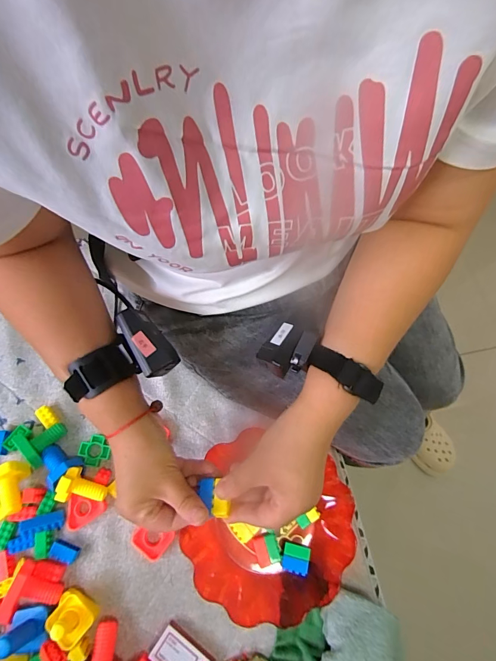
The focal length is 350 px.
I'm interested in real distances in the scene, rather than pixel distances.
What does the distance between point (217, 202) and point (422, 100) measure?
0.111 metres

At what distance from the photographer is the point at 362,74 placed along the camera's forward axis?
0.547 feet

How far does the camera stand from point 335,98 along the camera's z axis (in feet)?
0.573

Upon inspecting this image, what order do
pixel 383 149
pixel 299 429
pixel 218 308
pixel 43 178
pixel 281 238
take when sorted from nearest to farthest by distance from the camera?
1. pixel 43 178
2. pixel 383 149
3. pixel 281 238
4. pixel 299 429
5. pixel 218 308

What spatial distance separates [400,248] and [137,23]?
237mm

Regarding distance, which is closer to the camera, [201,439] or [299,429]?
[299,429]

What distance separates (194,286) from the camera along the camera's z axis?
36.2 cm

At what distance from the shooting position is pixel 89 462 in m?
0.467

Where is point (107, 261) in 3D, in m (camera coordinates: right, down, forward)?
(-0.153, -0.076, 0.387)

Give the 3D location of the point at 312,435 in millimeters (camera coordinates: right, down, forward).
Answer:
(54, 88, 299)

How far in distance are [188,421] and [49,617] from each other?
0.261m

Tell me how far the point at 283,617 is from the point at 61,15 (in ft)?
1.751

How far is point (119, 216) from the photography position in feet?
0.627

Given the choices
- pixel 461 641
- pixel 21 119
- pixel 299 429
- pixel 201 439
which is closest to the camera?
pixel 21 119

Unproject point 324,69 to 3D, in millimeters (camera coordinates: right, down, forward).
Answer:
(36, -122, 166)

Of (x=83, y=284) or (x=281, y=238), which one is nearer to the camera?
(x=281, y=238)

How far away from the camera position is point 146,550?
432mm

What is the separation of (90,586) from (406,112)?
0.555m

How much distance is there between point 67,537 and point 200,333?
0.302 metres

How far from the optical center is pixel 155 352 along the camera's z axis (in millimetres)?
333

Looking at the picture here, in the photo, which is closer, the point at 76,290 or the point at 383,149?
the point at 383,149

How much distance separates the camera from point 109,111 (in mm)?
147

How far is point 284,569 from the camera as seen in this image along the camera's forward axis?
0.443 metres
